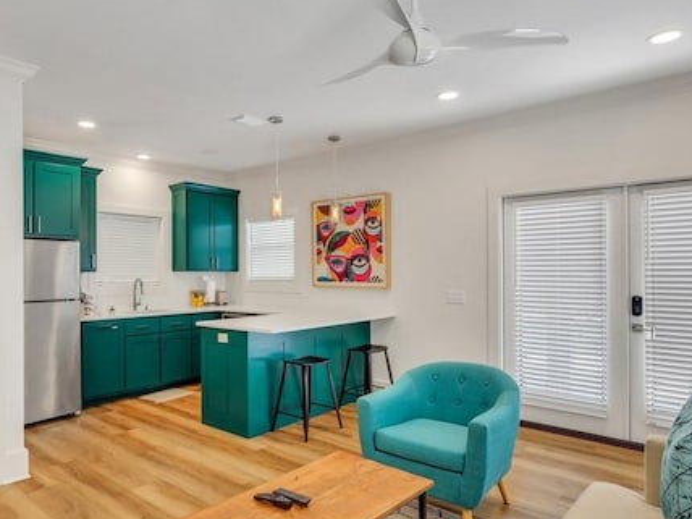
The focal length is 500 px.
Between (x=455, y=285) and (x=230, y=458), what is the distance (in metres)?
2.60

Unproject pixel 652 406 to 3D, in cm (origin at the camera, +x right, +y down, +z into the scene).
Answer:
(227, 111, 404)

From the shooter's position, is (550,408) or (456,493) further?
(550,408)

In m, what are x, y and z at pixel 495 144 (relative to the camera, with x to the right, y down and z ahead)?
(1.30, -1.02, 4.68)

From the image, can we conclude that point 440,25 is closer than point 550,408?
Yes

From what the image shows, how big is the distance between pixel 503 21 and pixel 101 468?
377 cm

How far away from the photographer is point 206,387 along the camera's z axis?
4.27 m

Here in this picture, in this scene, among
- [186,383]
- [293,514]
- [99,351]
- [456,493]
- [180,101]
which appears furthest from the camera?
[186,383]

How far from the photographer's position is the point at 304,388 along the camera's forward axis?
4.05 meters

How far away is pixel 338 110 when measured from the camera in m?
4.31

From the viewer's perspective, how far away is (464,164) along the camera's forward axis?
4851 millimetres

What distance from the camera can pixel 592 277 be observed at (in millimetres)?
4290

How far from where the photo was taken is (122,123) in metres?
4.37

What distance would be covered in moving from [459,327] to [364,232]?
1.42 meters

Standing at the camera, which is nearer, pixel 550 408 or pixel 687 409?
pixel 687 409

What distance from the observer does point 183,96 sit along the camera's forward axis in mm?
3762

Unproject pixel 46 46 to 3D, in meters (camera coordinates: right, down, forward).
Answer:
(-1.79, -1.27, 2.80)

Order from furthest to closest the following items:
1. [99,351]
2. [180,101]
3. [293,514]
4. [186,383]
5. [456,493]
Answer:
[186,383] > [99,351] > [180,101] > [456,493] > [293,514]

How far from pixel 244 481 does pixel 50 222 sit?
292 centimetres

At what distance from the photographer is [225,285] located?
6803 mm

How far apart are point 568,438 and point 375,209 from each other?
271cm

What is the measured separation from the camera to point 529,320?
4.58 metres

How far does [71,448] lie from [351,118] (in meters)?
3.61
